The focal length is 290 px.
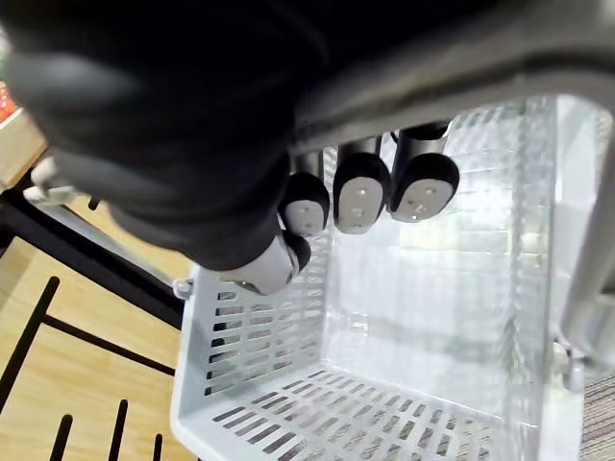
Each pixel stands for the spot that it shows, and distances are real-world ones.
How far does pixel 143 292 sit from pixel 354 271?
48.3 centimetres

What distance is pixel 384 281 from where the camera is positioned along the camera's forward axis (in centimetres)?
33.6

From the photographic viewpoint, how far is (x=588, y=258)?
7.0cm

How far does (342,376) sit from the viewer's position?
1.049 ft

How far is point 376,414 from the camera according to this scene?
0.254 m

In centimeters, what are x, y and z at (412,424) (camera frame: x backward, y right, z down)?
(-24.0, 9.2, 15.2)

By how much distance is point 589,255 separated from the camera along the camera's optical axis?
0.069 meters

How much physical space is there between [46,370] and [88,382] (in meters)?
0.068

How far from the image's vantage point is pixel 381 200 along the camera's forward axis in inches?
4.06

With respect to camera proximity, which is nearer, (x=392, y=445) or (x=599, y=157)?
(x=599, y=157)

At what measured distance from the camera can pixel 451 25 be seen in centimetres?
4.6

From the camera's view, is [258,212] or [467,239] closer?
[258,212]

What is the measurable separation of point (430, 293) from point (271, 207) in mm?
282

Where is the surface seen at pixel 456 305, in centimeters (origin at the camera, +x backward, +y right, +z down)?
(-29.3, 15.7, 6.5)

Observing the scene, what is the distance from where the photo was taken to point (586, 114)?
0.470 feet

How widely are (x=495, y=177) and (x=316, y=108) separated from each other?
12.77 inches

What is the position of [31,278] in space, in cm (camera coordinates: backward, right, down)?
(-44.5, -42.3, 5.7)

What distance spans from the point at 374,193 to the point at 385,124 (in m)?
0.037

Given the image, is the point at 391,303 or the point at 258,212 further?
the point at 391,303

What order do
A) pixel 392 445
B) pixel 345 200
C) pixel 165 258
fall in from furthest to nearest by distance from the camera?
pixel 165 258, pixel 392 445, pixel 345 200

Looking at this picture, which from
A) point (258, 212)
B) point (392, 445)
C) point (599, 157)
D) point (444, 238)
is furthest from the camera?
point (444, 238)

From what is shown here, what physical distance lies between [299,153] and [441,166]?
0.168 feet

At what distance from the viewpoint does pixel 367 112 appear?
0.061 metres
